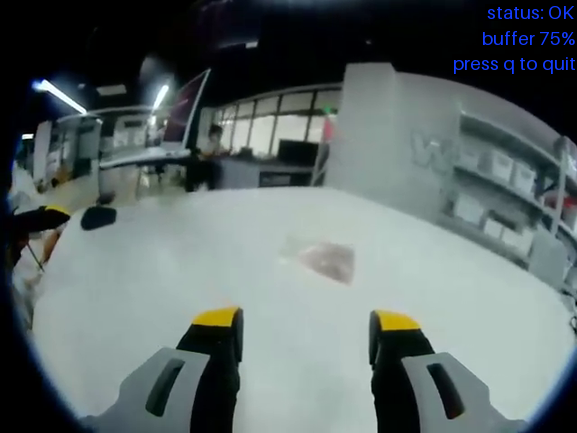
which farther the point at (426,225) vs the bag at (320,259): the point at (426,225)
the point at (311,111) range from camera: 350.7 cm
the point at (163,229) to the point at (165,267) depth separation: 8.6 cm
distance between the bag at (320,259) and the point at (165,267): 23.8 cm
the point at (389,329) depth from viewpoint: 7.9 cm
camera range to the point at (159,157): 36.9 cm
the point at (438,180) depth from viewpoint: 219.5 cm
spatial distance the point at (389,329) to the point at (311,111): 417.5 cm
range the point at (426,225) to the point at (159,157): 104.9 cm
